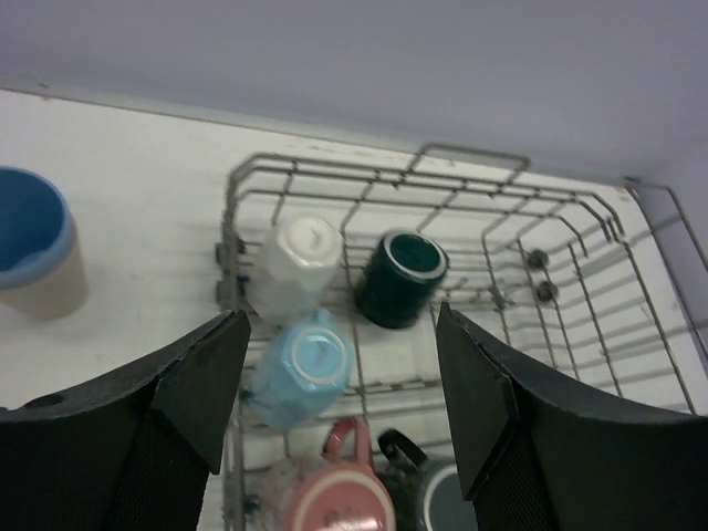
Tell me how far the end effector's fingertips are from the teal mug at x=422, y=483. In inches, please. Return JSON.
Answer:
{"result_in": 11.1}
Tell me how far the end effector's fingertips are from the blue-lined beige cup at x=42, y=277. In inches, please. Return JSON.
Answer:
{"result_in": 11.0}
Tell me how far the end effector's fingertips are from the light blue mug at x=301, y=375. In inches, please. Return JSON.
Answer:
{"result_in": 7.9}
